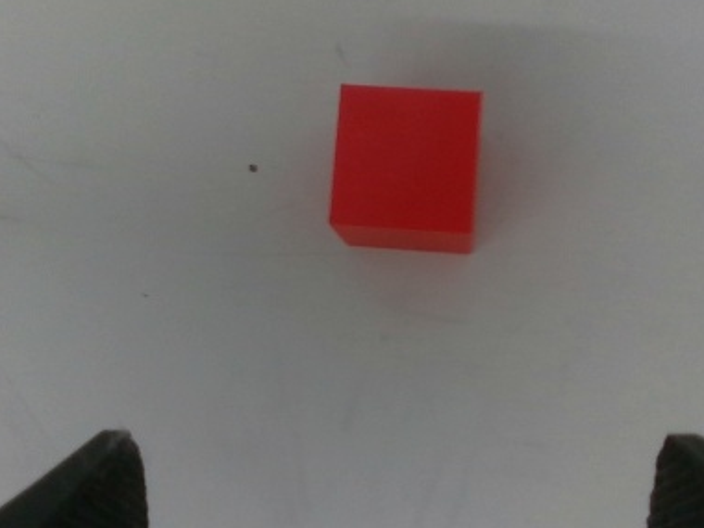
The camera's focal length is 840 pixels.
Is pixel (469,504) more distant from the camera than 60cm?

no

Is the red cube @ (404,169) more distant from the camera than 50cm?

no

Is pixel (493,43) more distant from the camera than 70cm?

no

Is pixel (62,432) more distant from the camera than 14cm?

yes

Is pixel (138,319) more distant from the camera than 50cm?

no

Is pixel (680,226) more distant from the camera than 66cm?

no

